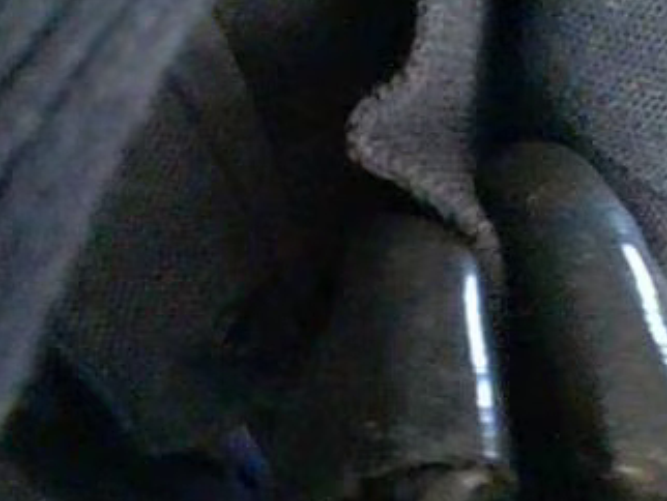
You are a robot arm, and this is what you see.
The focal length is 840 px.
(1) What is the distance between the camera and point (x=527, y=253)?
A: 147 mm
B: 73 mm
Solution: B
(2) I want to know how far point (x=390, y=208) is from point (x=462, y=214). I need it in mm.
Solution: 8 mm
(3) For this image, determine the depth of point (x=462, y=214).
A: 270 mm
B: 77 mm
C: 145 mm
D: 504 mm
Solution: B
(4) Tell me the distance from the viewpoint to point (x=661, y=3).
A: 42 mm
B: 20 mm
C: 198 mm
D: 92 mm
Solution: D
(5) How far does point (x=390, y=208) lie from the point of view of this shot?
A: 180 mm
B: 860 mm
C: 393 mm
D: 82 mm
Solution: D
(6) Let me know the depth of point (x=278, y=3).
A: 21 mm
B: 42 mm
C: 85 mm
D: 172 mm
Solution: C
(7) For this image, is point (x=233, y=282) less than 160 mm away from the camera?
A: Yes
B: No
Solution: A
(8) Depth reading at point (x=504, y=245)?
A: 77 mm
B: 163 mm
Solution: A
